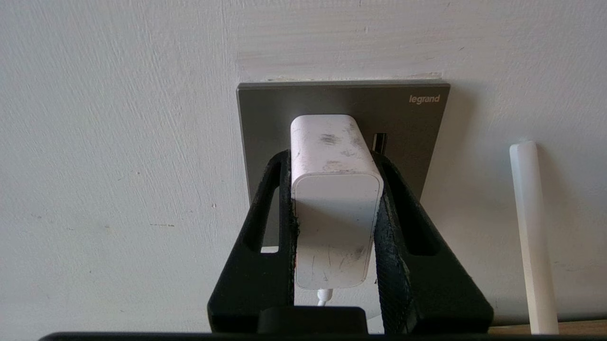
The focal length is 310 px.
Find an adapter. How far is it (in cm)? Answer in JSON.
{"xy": [335, 198], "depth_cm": 10.0}
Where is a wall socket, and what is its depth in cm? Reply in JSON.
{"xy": [344, 101], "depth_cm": 12.6}
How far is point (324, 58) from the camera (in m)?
0.122
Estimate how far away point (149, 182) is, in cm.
15.2
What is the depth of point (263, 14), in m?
0.113
